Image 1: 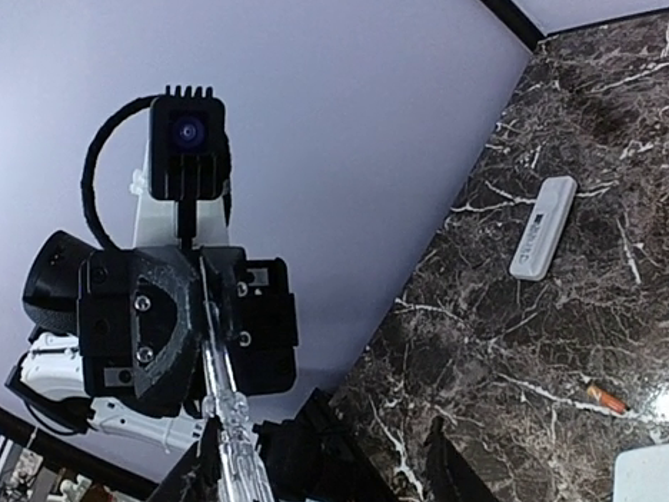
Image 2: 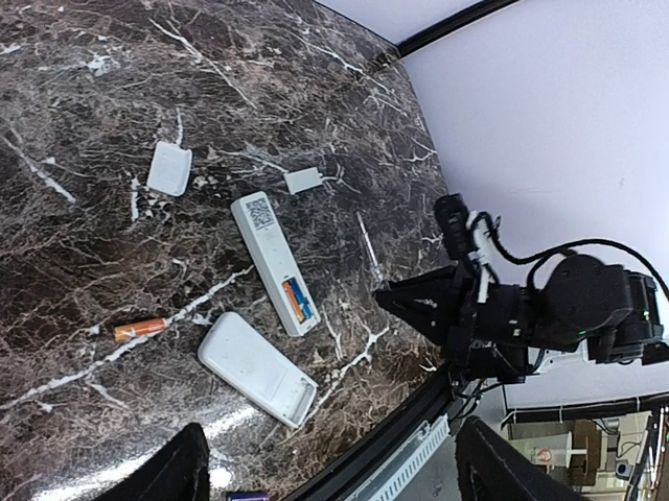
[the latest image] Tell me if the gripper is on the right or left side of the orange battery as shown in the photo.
right
